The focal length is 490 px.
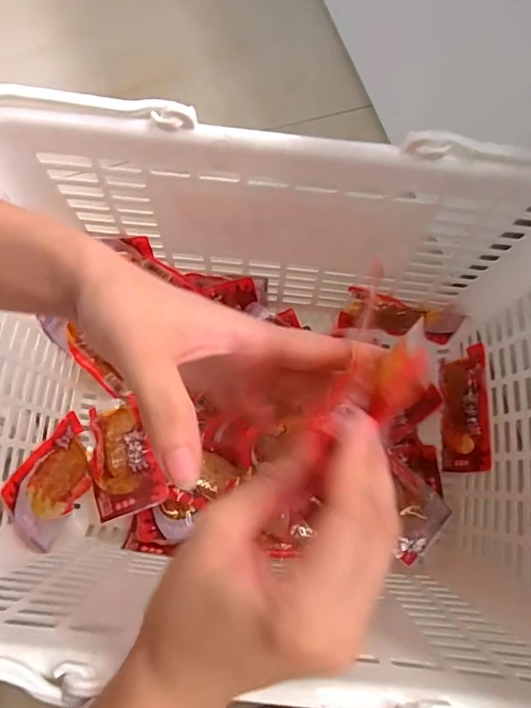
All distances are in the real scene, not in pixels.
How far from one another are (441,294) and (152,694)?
1.222 feet

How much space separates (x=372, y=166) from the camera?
12.12 inches

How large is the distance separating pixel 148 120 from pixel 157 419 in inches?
8.37

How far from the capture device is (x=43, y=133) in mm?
313

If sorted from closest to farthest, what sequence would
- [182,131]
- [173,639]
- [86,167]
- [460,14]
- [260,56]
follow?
[173,639] < [182,131] < [86,167] < [260,56] < [460,14]

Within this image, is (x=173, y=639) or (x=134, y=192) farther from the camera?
(x=134, y=192)

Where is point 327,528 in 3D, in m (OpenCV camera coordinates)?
(0.022, 0.061, 0.171)

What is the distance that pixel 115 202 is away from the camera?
1.198 feet

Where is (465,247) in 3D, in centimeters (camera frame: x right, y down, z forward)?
(15.4, -8.2, 37.4)

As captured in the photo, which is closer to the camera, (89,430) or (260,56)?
(89,430)

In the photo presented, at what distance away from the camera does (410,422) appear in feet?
1.524

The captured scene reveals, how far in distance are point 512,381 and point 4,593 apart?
40.6cm

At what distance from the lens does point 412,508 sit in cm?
43.8

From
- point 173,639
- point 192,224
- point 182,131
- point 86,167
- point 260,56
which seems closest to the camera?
point 173,639

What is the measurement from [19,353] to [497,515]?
1.295 feet

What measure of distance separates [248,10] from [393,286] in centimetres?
43.8

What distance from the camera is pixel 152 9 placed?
23.78 inches

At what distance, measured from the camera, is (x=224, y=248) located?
15.91 inches

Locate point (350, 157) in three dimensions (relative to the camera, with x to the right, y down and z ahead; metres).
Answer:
(0.053, -0.123, 0.304)

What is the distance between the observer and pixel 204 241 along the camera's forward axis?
398mm

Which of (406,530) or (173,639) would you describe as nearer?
(173,639)

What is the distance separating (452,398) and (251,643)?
34.8 cm

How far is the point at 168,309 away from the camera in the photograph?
0.208 m
